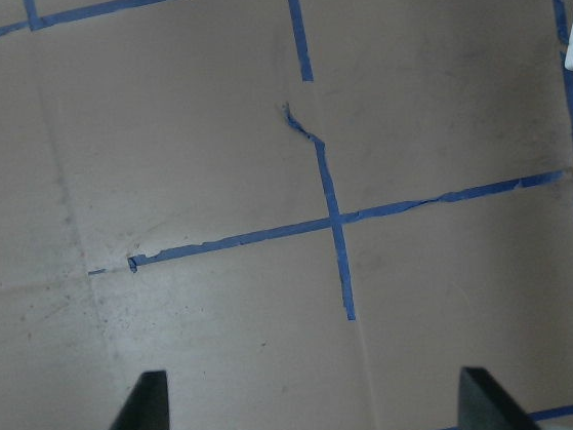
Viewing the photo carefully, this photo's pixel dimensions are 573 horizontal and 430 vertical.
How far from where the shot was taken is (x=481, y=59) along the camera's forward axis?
1.434 ft

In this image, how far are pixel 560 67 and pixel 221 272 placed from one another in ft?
1.22

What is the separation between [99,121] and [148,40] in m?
0.09

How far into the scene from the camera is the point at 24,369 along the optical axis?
0.48 metres

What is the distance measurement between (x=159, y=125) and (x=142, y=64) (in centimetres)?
5.8

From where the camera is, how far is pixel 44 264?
0.47 metres

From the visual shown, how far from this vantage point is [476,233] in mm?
461

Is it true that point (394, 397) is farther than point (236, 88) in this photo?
Yes

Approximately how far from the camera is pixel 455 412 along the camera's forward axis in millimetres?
488

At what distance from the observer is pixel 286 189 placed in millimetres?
455

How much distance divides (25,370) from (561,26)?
0.62 m

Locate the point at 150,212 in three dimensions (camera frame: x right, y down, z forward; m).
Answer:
(-0.132, -0.002, 0.459)

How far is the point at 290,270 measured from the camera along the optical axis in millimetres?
467

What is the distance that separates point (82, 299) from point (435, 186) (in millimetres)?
363

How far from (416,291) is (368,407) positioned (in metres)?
0.13

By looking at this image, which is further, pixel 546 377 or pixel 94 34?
pixel 546 377

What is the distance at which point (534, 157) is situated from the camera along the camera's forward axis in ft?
1.48

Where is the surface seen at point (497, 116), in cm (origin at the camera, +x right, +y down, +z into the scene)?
(19.8, -9.2, 44.5)

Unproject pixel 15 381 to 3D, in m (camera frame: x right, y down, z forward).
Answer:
(-0.278, 0.171, 0.485)

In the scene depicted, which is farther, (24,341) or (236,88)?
(24,341)

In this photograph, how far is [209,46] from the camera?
0.43 metres
